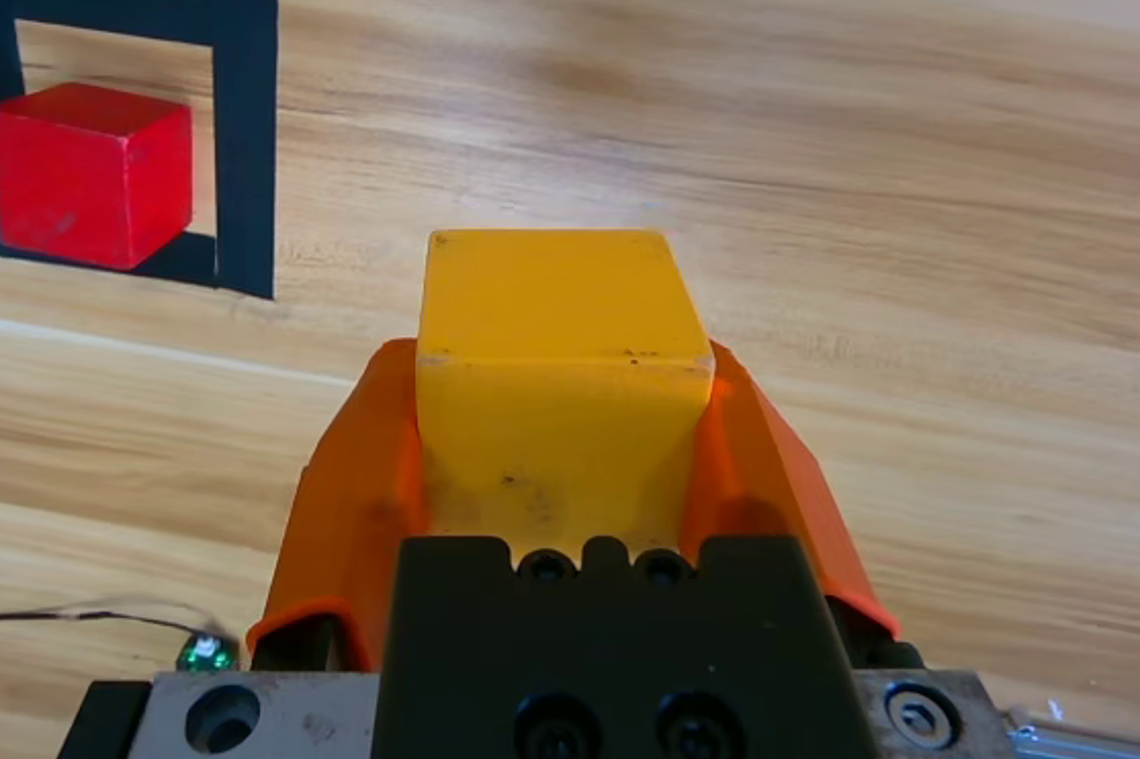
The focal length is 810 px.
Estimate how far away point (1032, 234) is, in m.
0.245
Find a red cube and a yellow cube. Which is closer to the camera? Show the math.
Red cube: pixel (89, 162), depth ~ 21.7 cm
Yellow cube: pixel (565, 361), depth ~ 11.0 cm
Compare the depths: 11.0 < 21.7
Closer: yellow cube
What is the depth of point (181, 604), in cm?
35.5
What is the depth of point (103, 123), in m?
0.219
